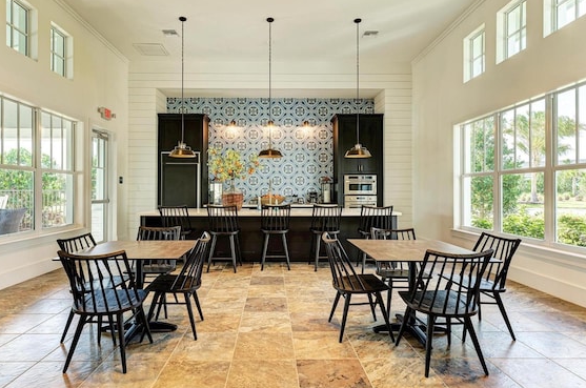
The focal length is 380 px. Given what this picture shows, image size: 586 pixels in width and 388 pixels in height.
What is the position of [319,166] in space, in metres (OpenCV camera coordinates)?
(0.57, -0.60, 8.38)

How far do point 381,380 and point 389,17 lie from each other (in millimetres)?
5083

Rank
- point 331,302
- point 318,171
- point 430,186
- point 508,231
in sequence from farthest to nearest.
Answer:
1. point 318,171
2. point 430,186
3. point 508,231
4. point 331,302

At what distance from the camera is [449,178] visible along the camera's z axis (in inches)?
246

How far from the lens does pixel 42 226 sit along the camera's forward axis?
197 inches

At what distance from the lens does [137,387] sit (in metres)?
2.30

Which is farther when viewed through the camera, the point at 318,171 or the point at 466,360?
the point at 318,171

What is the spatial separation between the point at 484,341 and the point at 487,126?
3480 mm

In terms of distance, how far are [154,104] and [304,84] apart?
3.05 metres

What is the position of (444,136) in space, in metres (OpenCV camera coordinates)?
(2.51, -0.96, 6.43)

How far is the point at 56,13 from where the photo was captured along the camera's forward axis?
5.04m

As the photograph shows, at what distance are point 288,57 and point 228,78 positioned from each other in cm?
126

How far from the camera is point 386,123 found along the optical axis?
7794 millimetres

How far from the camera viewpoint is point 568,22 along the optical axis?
150 inches

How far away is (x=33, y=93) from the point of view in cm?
460

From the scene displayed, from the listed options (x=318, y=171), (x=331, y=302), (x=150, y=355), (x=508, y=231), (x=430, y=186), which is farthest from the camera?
(x=318, y=171)

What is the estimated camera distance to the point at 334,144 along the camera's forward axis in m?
8.21

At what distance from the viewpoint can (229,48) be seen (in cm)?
684

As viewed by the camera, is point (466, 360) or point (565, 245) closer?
point (466, 360)

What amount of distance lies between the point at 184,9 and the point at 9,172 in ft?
10.4

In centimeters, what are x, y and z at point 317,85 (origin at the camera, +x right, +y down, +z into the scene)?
(48, -216, 760)

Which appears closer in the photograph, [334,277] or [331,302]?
[334,277]

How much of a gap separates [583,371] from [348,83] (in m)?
6.11
